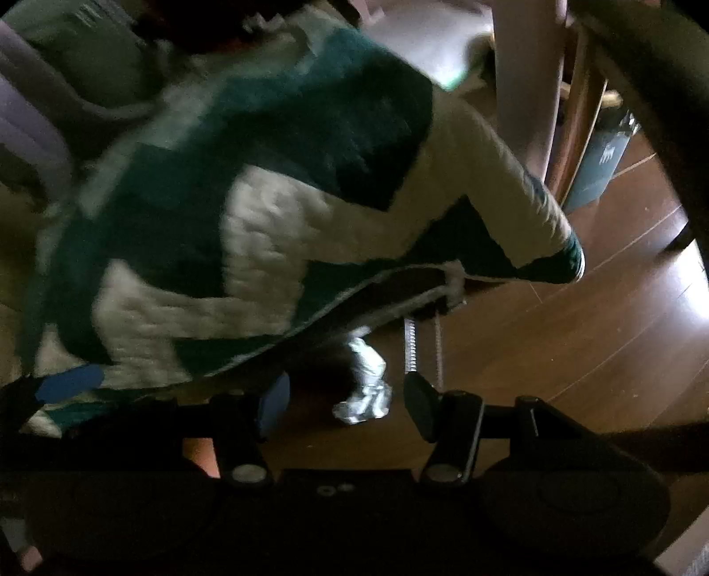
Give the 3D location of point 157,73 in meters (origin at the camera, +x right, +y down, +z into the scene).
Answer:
(-0.274, -0.322, 0.326)

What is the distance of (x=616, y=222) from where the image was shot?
47.2cm

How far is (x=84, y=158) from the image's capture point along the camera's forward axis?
1.157 ft

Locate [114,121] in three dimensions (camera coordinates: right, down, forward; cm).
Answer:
(-33.3, -25.3, 32.6)

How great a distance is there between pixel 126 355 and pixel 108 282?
0.251 ft

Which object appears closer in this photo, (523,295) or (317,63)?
(317,63)

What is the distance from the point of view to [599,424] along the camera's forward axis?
14.74 inches

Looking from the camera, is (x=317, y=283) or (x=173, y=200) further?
(x=317, y=283)

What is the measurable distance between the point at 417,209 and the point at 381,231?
1.35 inches

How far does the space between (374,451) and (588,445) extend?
457 mm

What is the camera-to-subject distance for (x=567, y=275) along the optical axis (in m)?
0.307

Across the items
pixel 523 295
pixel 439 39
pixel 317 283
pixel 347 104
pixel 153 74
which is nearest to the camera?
pixel 347 104

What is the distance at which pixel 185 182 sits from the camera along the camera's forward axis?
24.2 cm

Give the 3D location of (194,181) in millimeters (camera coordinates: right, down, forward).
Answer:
(-126, -96, 236)

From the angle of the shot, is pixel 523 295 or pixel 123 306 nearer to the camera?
pixel 123 306

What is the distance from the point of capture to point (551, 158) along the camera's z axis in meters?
0.339

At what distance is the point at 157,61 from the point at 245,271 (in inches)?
14.68

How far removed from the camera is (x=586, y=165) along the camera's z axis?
0.364 meters

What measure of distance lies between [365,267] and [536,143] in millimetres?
205

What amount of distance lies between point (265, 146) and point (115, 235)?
0.172m

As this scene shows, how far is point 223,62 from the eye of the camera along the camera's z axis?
33.8cm

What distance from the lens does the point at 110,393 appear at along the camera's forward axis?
29.5cm

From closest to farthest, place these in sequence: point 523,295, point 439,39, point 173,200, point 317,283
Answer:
1. point 173,200
2. point 317,283
3. point 439,39
4. point 523,295
